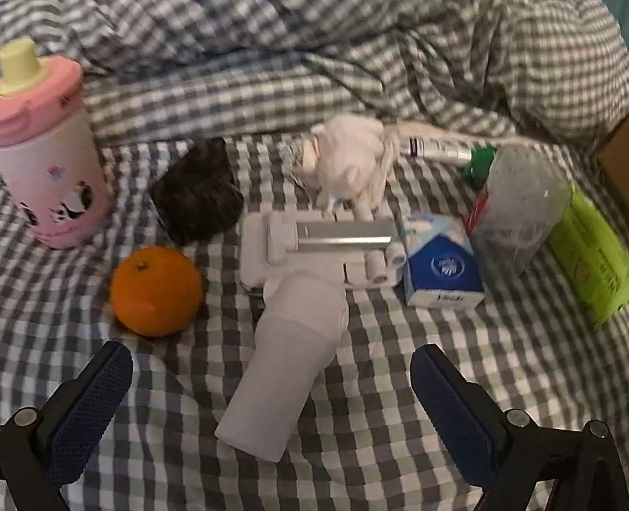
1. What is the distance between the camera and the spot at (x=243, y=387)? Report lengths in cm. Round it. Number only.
14
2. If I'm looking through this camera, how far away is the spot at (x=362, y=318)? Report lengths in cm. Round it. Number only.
20
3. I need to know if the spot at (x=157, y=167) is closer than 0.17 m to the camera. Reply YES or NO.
NO
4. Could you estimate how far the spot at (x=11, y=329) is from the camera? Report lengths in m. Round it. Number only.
0.16
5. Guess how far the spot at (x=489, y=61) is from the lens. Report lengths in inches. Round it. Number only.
12
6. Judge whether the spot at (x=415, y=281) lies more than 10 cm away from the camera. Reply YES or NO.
YES
